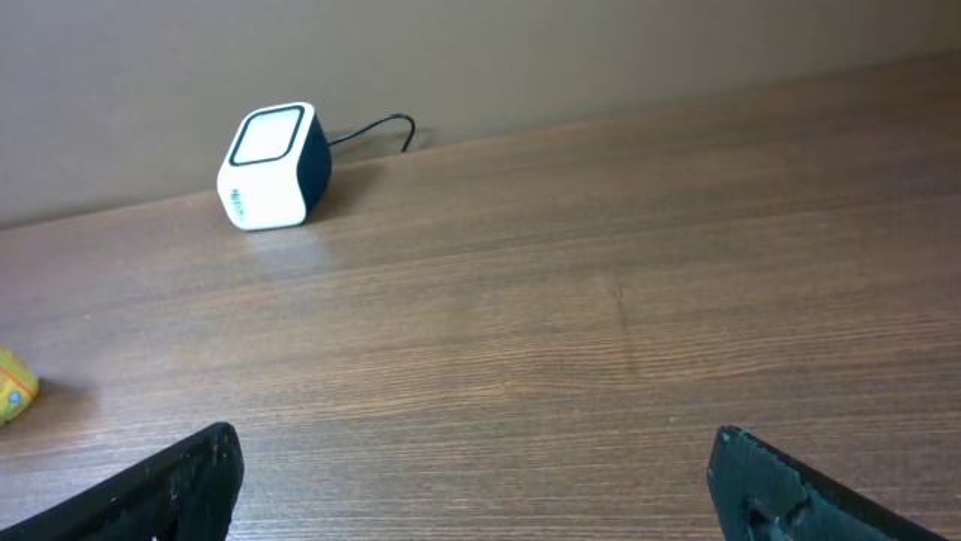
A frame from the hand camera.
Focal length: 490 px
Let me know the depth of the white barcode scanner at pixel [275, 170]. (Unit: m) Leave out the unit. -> 0.467
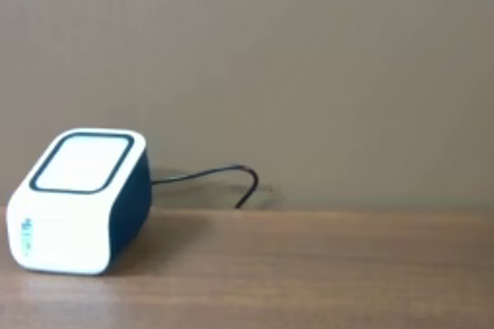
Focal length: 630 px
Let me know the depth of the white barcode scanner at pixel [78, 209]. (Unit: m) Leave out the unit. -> 0.499
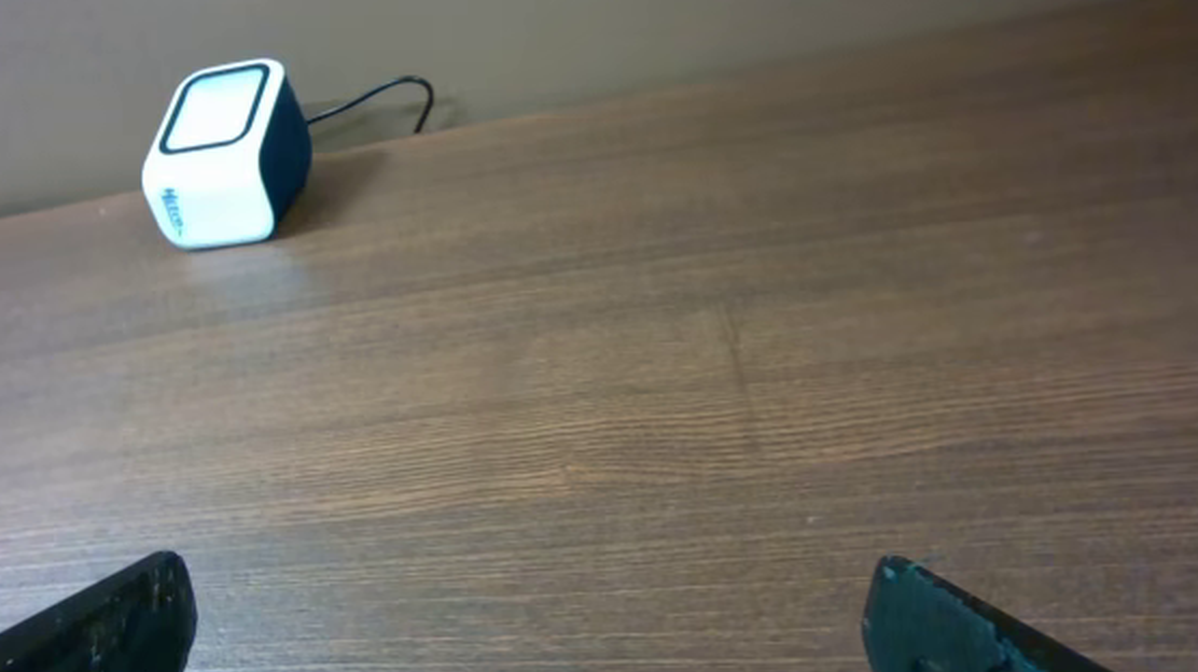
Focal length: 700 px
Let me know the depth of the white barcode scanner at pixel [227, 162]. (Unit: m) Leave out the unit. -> 0.454
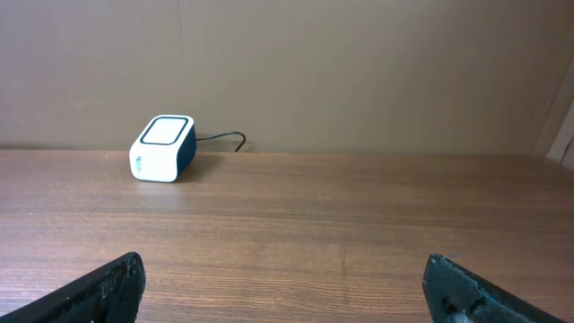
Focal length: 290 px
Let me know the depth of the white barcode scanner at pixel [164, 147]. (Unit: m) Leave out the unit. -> 0.504
